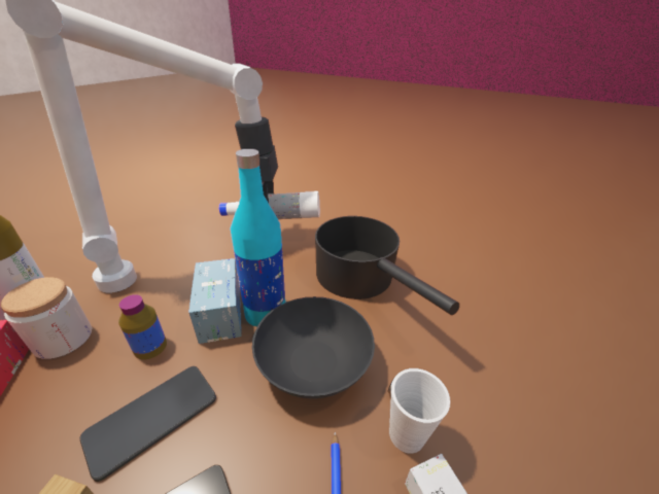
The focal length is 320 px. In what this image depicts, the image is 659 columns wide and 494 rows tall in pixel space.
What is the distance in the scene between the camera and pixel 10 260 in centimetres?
48.0

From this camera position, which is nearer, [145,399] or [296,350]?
[145,399]

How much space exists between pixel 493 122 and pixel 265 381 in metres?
1.97

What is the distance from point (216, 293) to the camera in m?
0.53

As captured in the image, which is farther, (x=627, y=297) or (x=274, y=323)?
(x=627, y=297)

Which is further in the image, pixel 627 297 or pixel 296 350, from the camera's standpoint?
pixel 627 297

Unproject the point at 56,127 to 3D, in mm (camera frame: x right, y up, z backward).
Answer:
(-404, 177, -480)

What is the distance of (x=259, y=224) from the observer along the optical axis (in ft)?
1.53

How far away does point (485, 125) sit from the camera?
1.83m

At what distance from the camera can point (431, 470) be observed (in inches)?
14.21

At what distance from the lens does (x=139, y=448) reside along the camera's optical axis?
15.76 inches

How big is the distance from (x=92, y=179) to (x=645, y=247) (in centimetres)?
123.5

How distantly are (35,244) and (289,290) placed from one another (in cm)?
62.5

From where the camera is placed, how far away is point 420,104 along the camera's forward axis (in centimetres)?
226.0

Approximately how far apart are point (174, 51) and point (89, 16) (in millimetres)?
108

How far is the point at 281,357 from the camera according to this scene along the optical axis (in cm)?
51.5

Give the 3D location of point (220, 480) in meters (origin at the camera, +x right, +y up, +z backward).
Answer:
(-0.126, -0.270, -0.375)

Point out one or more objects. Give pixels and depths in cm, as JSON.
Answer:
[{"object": "jar", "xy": [46, 317], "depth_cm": 46.9}, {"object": "bowl", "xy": [313, 347], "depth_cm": 53.7}, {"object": "bottle", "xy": [141, 327], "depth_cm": 47.9}]
